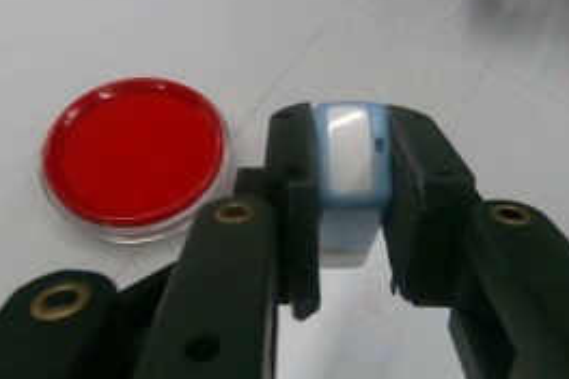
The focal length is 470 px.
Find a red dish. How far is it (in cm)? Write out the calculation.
Pixel: (132, 156)
Endpoints: (77, 216), (199, 94)
Apparent span = √((199 − 77)² + (216 − 94)²) = 173 px
Real span ≈ 7.4 cm
Depth = focal length × real span / apparent span = 470 × 7.4 / 173 = 20.1 cm
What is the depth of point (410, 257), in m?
0.090
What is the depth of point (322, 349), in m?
0.180
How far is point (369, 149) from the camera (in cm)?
10.4
